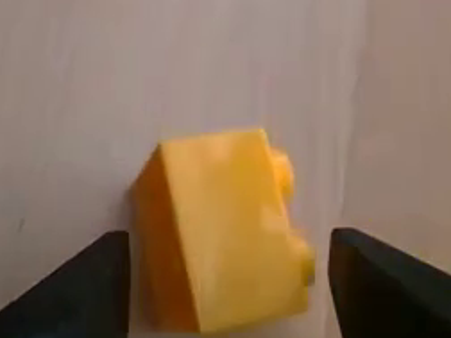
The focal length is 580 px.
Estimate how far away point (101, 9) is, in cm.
13.5
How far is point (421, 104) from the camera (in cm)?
14.5
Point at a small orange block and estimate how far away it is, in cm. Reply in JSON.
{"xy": [229, 260], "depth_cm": 9.4}
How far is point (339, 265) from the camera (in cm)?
10.3
